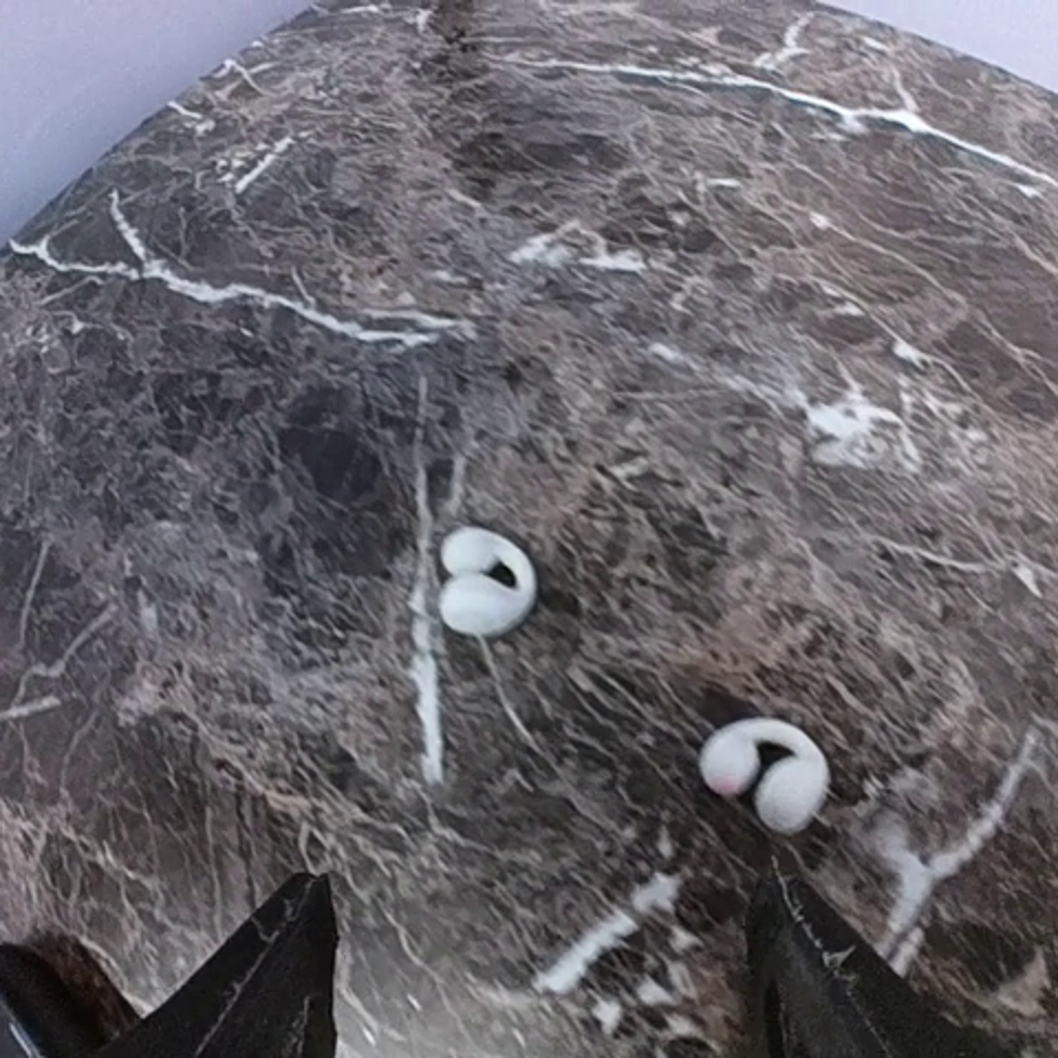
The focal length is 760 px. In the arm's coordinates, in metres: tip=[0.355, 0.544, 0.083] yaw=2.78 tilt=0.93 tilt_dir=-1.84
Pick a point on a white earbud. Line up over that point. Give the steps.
White earbud: at (792, 792)
Spot straight below the gripper: (581, 907)
Gap right in the image ≈ 0.046 m
Gap up in the image ≈ 0.022 m
Image right, in the arm's axes = (cos(yaw), sin(yaw)) = (cos(2.78), sin(2.78)) = (-0.935, 0.354)
Image up, in the arm's axes = (-sin(yaw), cos(yaw)) = (-0.354, -0.935)
Move = gap right × image right + gap up × image up = 0.046 × (-0.935, 0.354) + 0.022 × (-0.354, -0.935) = (-0.051, -0.004) m
Target = tip + move = (0.355, 0.544) + (-0.051, -0.004) = (0.304, 0.540) m
Distance to move = √((-0.051)² + (-0.004)²) = 0.051 m
Lined up to begin with (within 0.02 m)? 0.051 ≥ 0.02, so no
